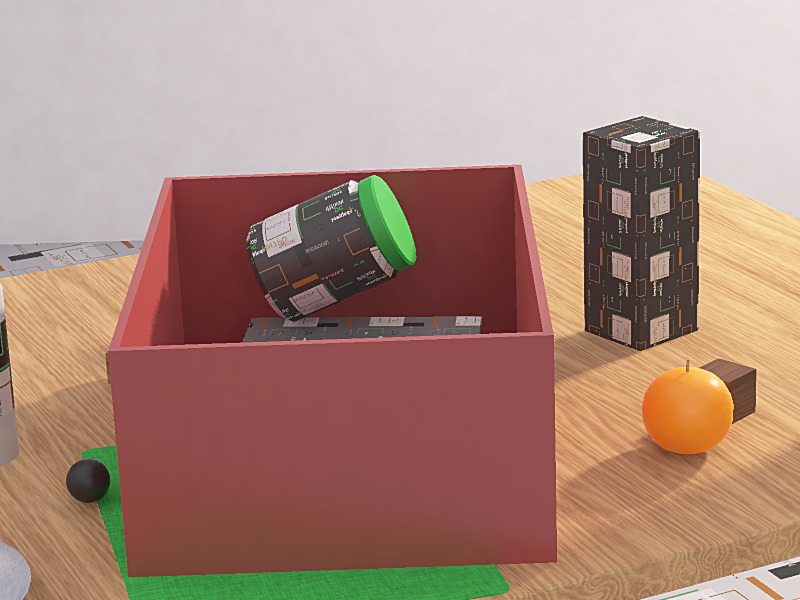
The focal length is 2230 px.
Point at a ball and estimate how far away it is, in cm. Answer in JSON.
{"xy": [88, 480], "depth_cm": 166.0}
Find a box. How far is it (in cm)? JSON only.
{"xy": [641, 231], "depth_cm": 189.0}
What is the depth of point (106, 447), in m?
1.77
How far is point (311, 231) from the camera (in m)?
1.77
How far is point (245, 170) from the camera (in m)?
4.42
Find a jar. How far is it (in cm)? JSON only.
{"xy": [330, 248], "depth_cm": 176.5}
